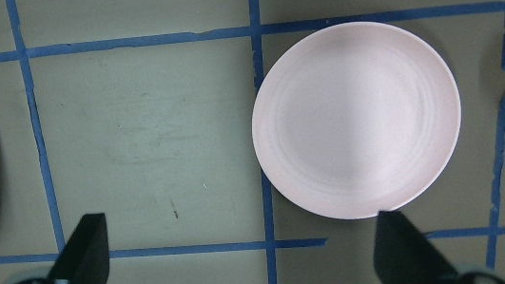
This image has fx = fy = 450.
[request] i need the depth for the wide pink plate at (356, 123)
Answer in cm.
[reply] Approx. 44.9 cm
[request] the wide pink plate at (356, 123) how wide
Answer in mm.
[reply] Approx. 196 mm
